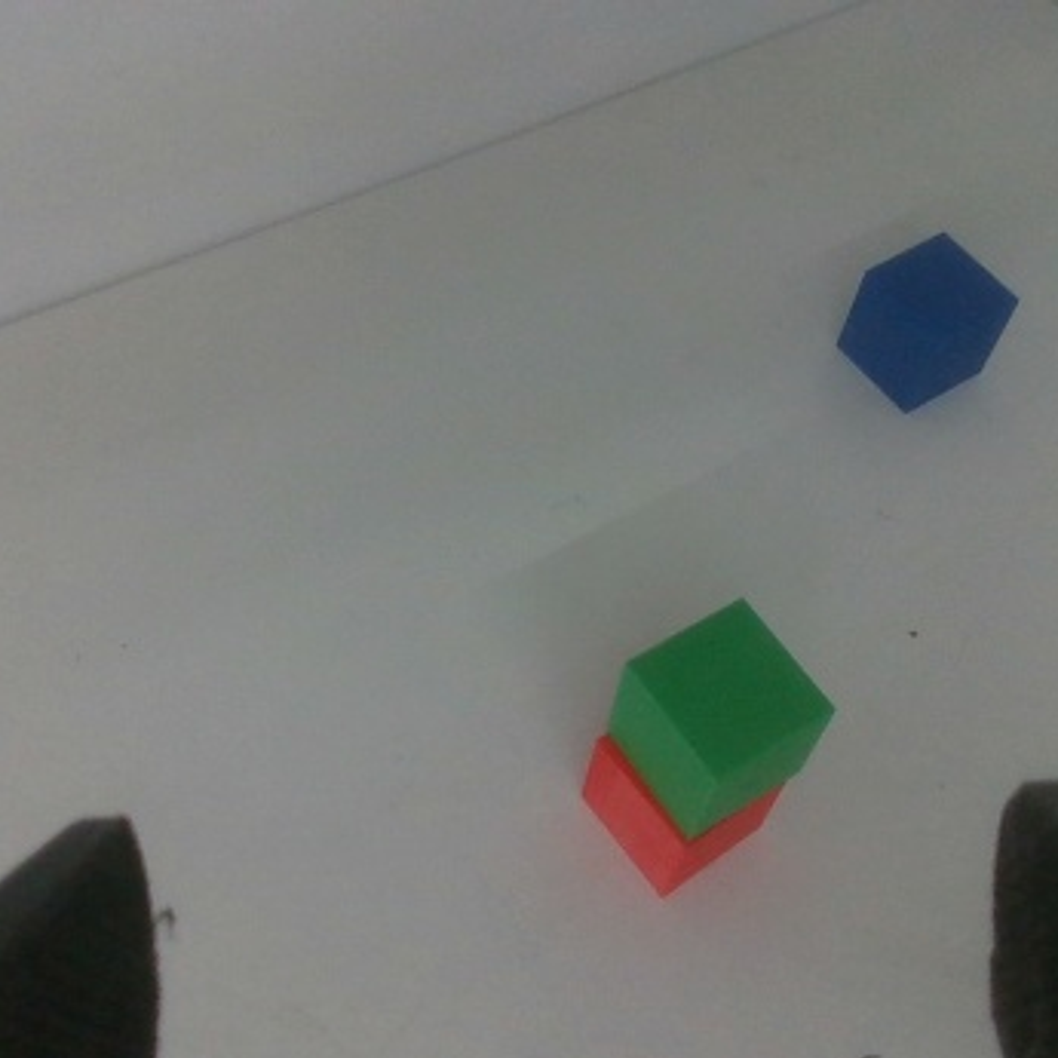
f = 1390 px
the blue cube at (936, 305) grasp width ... 7 cm
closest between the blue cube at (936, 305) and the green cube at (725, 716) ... the green cube
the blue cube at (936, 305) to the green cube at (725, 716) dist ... 27 cm
